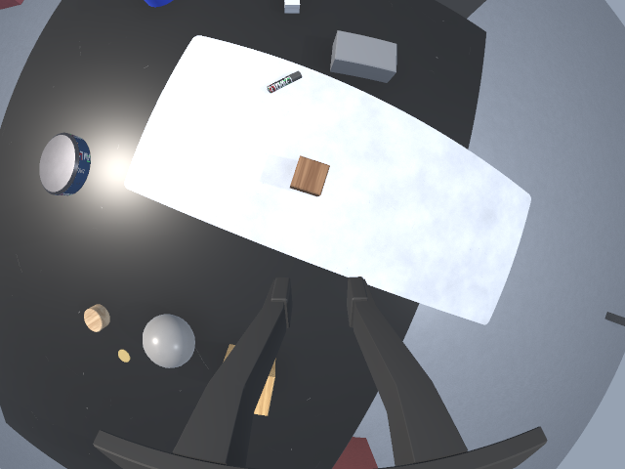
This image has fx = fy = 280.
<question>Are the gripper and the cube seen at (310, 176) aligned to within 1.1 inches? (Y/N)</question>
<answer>Y</answer>
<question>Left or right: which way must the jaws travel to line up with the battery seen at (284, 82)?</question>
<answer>Left</answer>
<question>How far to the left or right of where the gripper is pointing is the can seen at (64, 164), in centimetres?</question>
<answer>Left by 32.5 centimetres</answer>
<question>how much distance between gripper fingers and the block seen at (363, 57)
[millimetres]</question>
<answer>291 millimetres</answer>
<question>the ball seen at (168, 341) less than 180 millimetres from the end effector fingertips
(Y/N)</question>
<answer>N</answer>
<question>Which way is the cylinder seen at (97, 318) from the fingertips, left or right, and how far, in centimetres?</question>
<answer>Left by 29.4 centimetres</answer>
